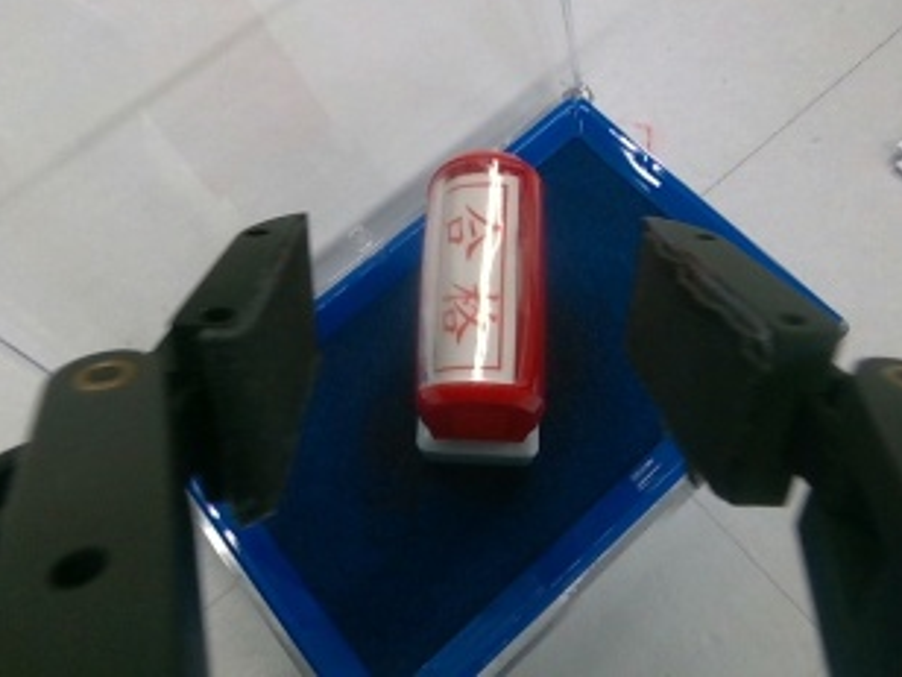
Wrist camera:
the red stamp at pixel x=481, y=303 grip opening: 2.1cm
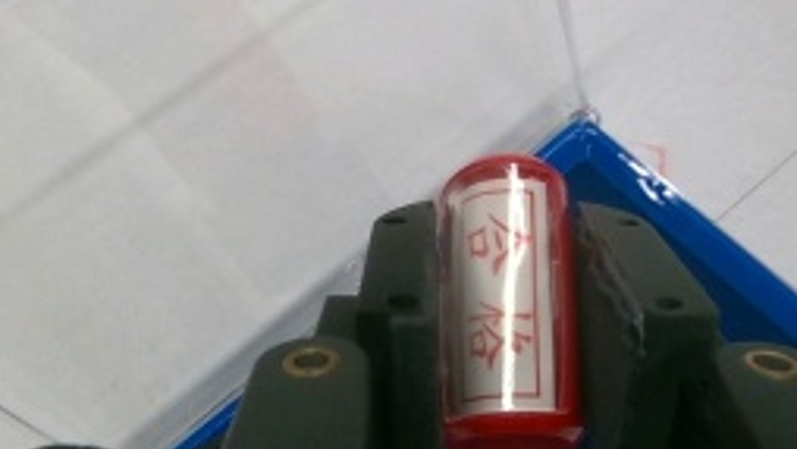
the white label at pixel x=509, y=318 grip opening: 1.5cm
